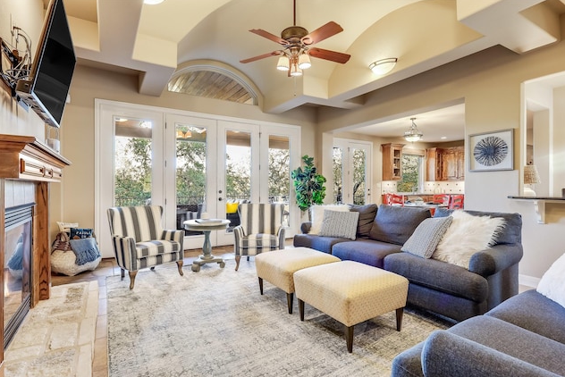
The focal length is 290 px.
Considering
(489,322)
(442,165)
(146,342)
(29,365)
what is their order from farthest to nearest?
(442,165) → (146,342) → (29,365) → (489,322)

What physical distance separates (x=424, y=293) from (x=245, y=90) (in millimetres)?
4615

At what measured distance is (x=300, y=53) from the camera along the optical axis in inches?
120

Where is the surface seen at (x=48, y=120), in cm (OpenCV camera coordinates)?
(-190, -56, 240)

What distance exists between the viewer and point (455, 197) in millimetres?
6647

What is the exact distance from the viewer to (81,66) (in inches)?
167

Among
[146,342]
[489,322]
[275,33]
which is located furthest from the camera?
[275,33]

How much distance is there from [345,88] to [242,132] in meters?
2.08

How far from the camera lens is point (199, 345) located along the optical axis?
6.79 ft

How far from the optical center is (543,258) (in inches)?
125

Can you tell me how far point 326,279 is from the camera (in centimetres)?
219

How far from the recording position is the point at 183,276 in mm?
3583

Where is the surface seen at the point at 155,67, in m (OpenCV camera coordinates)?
(-1.54, -1.46, 3.56)

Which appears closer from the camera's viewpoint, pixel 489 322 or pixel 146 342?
pixel 489 322

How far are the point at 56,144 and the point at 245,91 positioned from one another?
134 inches

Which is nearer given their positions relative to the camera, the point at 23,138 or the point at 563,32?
the point at 23,138

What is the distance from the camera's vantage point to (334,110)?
236 inches

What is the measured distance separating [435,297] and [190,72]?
188 inches

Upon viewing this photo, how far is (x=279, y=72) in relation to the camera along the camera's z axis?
16.1 feet

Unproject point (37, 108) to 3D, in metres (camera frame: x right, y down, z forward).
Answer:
(-1.79, -0.58, 2.15)

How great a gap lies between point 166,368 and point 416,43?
4.04 metres

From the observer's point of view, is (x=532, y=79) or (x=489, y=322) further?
(x=532, y=79)

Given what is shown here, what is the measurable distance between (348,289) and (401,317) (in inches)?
24.6
